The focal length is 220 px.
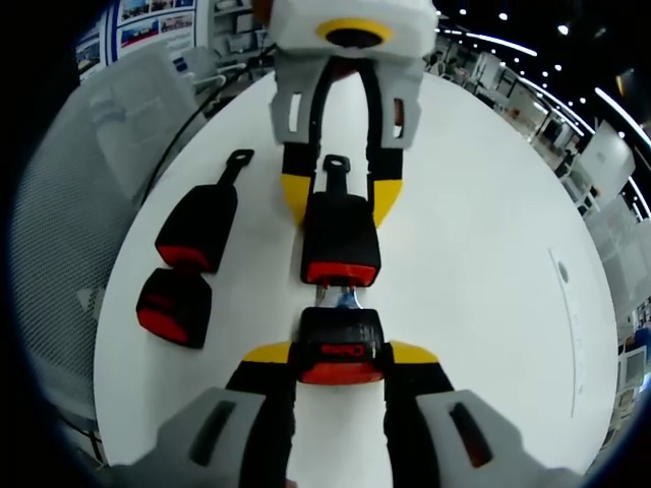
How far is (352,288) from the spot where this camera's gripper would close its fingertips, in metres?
0.040

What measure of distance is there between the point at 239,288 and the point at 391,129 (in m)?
0.149

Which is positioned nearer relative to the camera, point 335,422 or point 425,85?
point 335,422

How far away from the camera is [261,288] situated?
0.145m

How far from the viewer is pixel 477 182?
0.264 m

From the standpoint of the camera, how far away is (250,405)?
0.051 metres

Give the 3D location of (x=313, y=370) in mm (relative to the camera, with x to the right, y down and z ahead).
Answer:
(-10, 64, 100)

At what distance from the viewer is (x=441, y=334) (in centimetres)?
14.2

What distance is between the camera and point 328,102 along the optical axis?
0.333 metres

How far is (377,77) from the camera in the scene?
0.097m

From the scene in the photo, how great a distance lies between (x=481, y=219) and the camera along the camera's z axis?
220 millimetres

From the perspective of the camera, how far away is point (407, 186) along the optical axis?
0.735 ft

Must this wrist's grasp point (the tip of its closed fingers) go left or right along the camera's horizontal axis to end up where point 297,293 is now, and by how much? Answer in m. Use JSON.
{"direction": "left", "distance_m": 0.028}

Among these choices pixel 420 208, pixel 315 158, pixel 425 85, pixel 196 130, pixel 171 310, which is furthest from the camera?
pixel 425 85

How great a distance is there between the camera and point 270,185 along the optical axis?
0.647 ft

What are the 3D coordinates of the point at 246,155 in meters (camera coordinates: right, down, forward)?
(-0.097, -0.107, 0.214)

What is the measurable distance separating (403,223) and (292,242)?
0.338 feet

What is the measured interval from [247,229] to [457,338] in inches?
7.61

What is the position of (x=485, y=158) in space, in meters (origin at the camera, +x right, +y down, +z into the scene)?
(0.314, -0.187, 0.330)

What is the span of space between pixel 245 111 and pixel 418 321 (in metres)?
0.385

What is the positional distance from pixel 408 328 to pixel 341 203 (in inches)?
4.15

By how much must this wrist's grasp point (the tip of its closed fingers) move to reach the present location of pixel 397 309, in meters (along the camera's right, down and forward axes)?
(0.044, -0.017, 0.024)

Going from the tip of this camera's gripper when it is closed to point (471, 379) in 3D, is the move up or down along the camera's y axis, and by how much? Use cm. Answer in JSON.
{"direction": "down", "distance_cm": 4.3}

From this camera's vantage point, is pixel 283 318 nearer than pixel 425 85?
Yes

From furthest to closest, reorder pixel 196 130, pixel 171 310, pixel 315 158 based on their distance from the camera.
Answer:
pixel 196 130 > pixel 315 158 > pixel 171 310

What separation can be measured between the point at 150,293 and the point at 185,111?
299mm

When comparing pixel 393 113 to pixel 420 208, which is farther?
pixel 420 208
